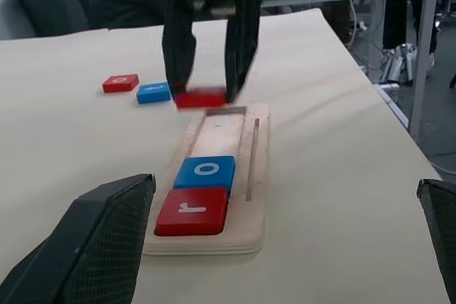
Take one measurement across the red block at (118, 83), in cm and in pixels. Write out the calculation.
Actual size ≈ 3.6 cm
Edge pixels: (103, 85), (138, 82)
Size in pixels = √((138 − 103)² + (85 − 82)²) = 35 px
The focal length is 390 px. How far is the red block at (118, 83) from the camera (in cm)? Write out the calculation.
Distance from the camera = focal length × actual size ÷ size in pixels = 390 × 3.6 ÷ 35 = 40.1 cm
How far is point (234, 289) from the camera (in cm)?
15.4
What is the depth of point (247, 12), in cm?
22.7
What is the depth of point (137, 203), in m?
0.09
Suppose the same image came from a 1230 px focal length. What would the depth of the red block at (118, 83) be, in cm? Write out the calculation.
Distance from the camera = focal length × actual size ÷ size in pixels = 1230 × 3.6 ÷ 35 = 126.5 cm
